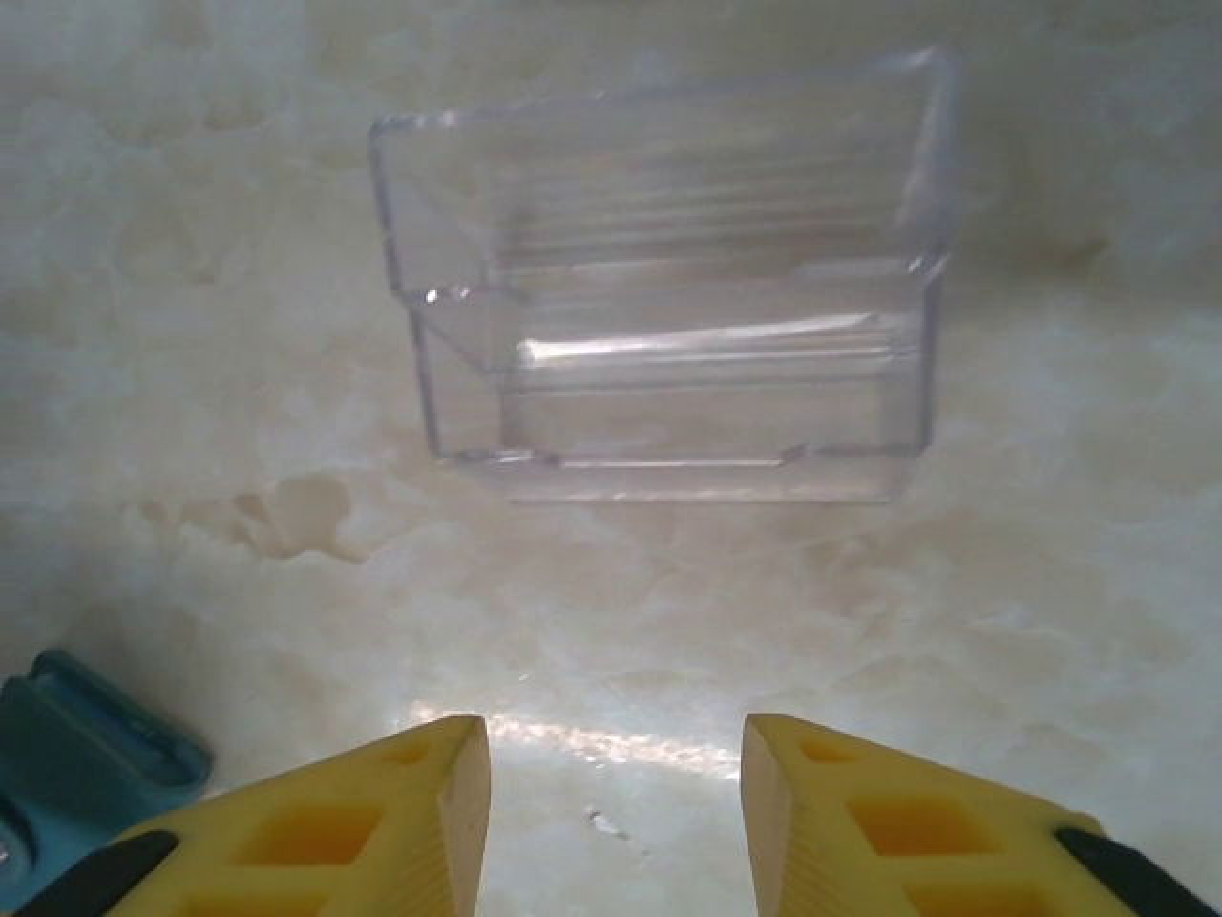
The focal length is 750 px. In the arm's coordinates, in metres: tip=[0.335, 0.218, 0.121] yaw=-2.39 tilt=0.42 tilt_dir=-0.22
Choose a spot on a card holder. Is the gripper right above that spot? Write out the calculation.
Card holder: pixel (77, 734)
Going straight down, the gripper lands at: (713, 557)
Error right in the picture ≈ -0.195 m
Error up in the picture ≈ -0.062 m
Picture right, in the arm's axes = (cos(yaw), sin(yaw)) = (cos(-2.39), sin(-2.39)) = (-0.731, -0.683)
Picture up, in the arm's axes = (-sin(yaw), cos(yaw)) = (0.683, -0.731)
Move = error right * picture right + error up * picture up = -0.195 * (-0.731, -0.683) + (-0.062) * (0.683, -0.731) = (0.100, 0.179) m
Target = tip + move = (0.335, 0.218) + (0.100, 0.179) = (0.435, 0.397) m
Length of the move = sqrt(0.100^2 + 0.179^2) = 0.205 m
Lined up (within 0.02 m)? 0.205 >= 0.02, so no
